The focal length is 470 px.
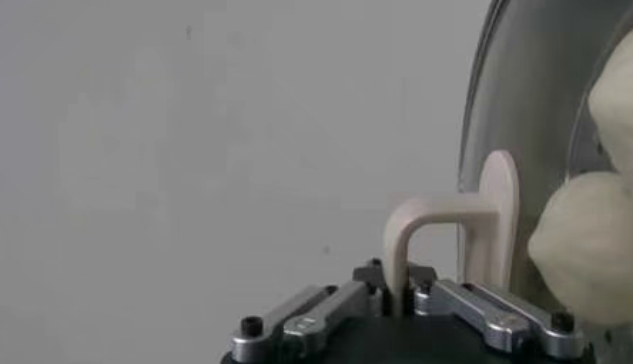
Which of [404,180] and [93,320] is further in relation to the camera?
[93,320]

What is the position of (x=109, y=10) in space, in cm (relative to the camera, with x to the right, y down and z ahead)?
(-21.5, -17.8, 50.5)

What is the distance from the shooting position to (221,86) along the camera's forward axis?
492 millimetres

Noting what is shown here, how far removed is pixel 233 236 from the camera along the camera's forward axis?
0.51 meters

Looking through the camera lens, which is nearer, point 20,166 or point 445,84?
point 445,84

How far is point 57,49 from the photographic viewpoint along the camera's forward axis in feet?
1.71

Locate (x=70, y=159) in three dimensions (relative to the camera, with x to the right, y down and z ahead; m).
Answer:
(-0.265, -0.025, 0.537)

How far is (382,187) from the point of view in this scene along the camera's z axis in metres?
0.49

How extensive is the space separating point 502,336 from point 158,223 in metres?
0.44

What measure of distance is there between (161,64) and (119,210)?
0.16 meters

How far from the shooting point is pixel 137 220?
1.737 ft

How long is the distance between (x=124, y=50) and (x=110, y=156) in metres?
0.11

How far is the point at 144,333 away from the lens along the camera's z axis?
0.54 meters

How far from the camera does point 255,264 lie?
512 mm

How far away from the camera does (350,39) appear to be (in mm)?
466

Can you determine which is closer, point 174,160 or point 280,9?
point 280,9

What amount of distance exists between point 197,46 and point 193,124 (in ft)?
0.26
